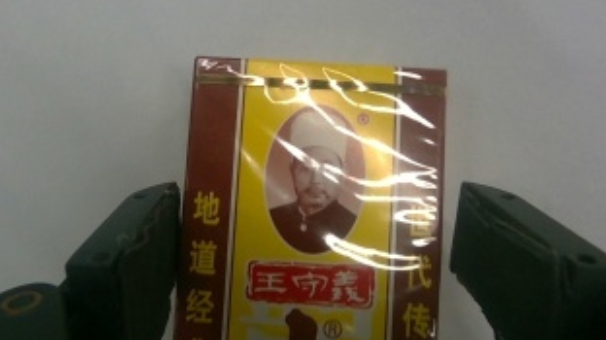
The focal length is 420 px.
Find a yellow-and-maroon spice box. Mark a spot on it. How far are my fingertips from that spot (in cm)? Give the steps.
Where the fingertips would meet: at (314, 210), depth ≈ 11.2 cm
Yellow-and-maroon spice box: at (307, 284), depth ≈ 9.4 cm
Forward = object depth - fingertip depth = 9.4 - 11.2 = -1.8 cm
Right of the fingertips ≈ -0.3 cm
Down from the fingertips ≈ 1.5 cm
Distance = sqrt(forward^2 + right^2 + down^2) = sqrt((-1.8)^2 + (-0.3)^2 + 1.5^2) = 2.4 cm
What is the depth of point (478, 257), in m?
0.084
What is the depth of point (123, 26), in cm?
12.6
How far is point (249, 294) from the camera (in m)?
0.094
